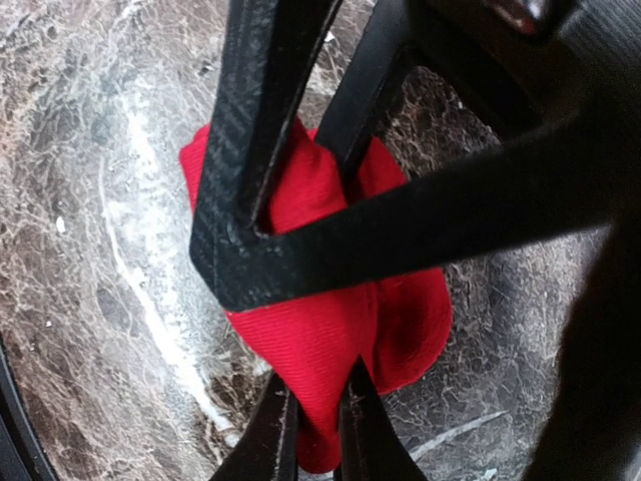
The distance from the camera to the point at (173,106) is 9 cm.
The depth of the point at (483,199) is 3 cm.
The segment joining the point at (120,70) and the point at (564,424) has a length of 22 cm.
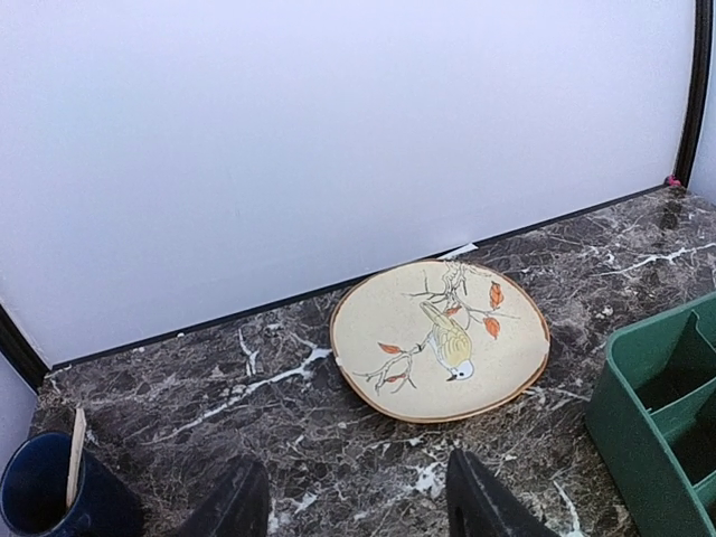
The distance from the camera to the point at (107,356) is 39 cm.
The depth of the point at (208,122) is 34 cm.
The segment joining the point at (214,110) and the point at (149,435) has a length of 31 cm.
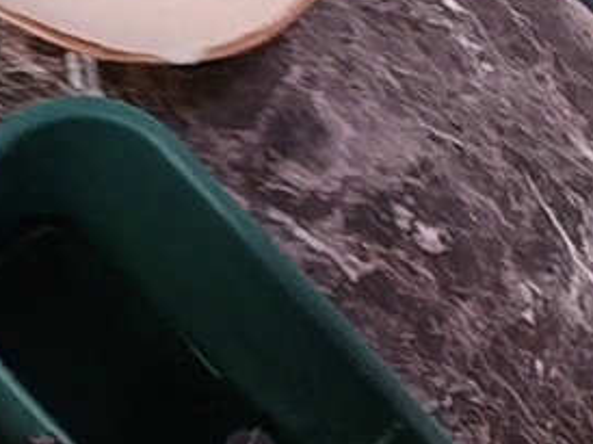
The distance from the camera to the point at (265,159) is 27 cm.
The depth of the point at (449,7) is 33 cm.
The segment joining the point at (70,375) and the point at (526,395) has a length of 18 cm.
